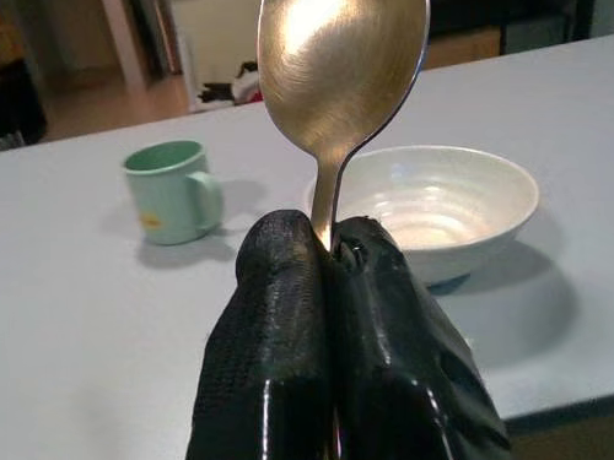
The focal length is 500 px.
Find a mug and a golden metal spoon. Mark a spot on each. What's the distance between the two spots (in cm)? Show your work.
Mug: pixel (172, 191), depth ≈ 44.1 cm
Golden metal spoon: pixel (340, 11), depth ≈ 11.5 cm
Gap across the image ≈ 11.3 cm
Depth gap = 44.1 − 11.5 = 32.6 cm
Straight-line distance = √(gap across the image² + depth gap²) = √(11.3² + 32.6²) = 34.5 cm
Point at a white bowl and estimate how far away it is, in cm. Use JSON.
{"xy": [437, 205], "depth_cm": 38.8}
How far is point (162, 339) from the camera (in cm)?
34.6
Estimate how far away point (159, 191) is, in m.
0.437
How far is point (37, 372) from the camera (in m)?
0.335
